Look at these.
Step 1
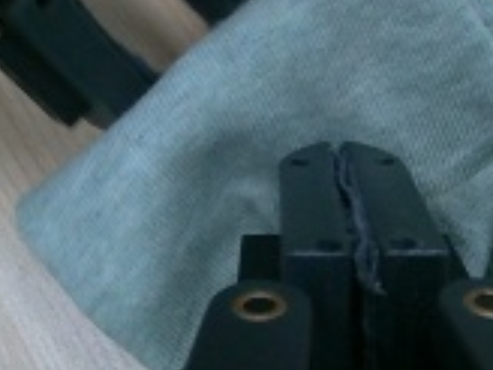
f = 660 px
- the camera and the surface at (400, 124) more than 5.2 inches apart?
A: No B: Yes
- A
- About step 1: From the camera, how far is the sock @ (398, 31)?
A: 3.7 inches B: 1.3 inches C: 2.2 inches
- A
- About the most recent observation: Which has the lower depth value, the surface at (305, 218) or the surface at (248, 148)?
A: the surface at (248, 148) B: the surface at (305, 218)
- B
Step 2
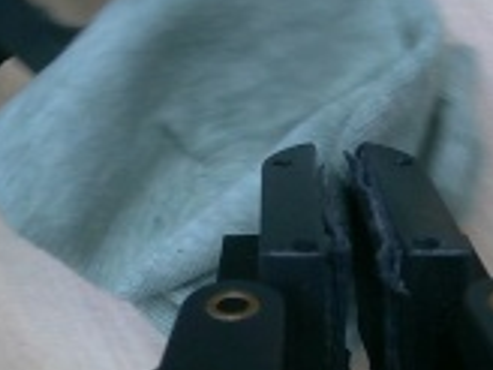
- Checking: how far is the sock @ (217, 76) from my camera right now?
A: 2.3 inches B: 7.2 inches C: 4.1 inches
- C
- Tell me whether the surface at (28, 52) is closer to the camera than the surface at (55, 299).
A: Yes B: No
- A
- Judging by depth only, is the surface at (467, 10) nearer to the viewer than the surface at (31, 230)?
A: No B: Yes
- A
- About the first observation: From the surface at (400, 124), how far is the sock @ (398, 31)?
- 0.5 inches
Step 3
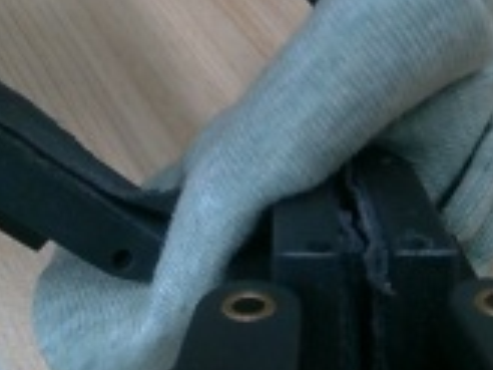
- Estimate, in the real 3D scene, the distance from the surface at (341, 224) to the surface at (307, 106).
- 0.5 inches
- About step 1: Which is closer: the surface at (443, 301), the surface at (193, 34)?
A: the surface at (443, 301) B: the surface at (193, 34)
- A
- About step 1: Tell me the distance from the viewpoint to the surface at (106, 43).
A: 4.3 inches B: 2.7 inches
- A
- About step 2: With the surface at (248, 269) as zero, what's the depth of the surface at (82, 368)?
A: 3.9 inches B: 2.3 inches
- B
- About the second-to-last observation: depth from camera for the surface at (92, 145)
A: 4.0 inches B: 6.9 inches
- A
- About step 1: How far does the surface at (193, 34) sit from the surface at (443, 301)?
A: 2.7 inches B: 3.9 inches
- B
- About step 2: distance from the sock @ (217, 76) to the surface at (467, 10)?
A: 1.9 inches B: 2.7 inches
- B
